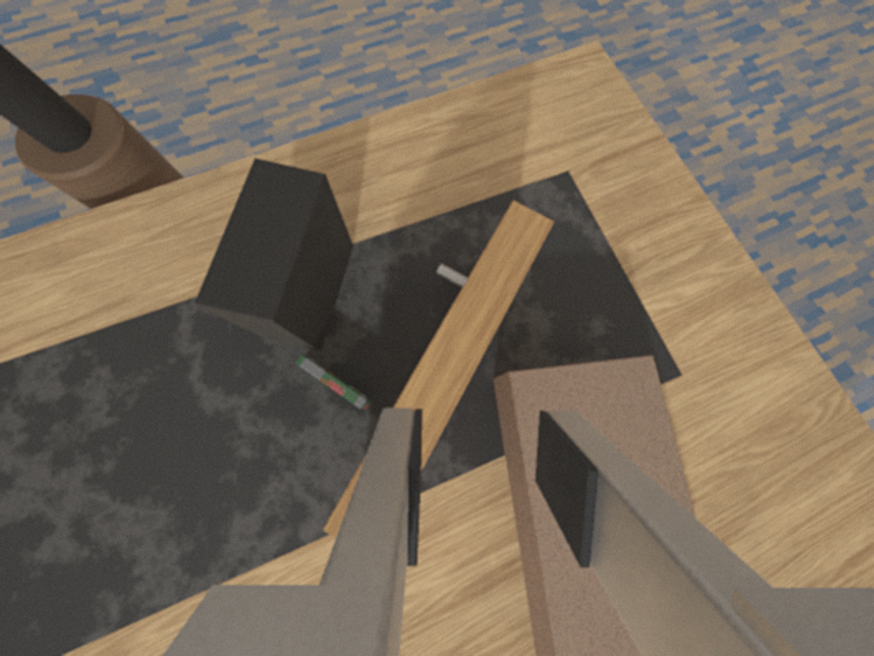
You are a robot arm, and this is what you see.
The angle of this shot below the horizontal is 76°.
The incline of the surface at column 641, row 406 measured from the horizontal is 0°.
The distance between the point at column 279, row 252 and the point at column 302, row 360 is 0.090m.
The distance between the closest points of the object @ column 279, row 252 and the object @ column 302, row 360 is 0.008m.
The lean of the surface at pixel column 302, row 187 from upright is 90°.
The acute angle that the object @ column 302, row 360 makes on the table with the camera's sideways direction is 34°.
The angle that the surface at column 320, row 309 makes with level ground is 90°.
